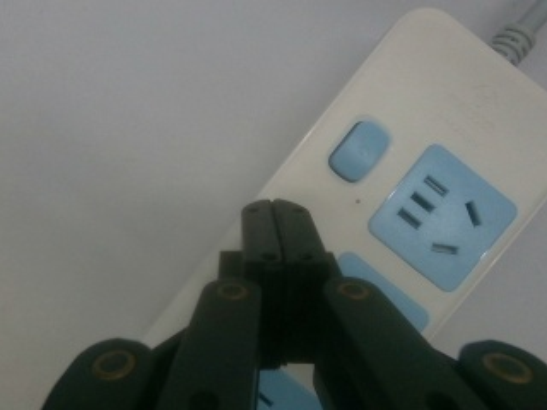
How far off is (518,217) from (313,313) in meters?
0.08

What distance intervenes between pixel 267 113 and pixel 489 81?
0.07 meters

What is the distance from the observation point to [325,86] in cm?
14.6

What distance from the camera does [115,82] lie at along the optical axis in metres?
0.14

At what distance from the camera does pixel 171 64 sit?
14.2 cm

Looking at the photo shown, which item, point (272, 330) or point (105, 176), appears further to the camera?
point (105, 176)

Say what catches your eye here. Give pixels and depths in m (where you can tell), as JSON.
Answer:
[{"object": "blue rocker switch", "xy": [359, 151], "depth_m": 0.117}, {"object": "grey cable", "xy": [525, 23]}]

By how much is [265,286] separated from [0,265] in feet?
0.41

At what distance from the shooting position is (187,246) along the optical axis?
14.4 centimetres

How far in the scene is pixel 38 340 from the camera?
141mm

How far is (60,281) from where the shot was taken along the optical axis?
14.1 centimetres

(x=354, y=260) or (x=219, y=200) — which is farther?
(x=219, y=200)

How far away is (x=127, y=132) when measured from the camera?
0.463 feet

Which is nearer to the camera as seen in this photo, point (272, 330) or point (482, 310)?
point (272, 330)

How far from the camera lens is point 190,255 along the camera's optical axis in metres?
0.14

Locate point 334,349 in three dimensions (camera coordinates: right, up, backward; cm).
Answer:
(1.1, -2.6, -6.8)

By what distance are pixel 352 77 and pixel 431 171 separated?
38 millimetres

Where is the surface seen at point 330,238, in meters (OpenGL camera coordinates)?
(0.017, -0.010, -0.118)
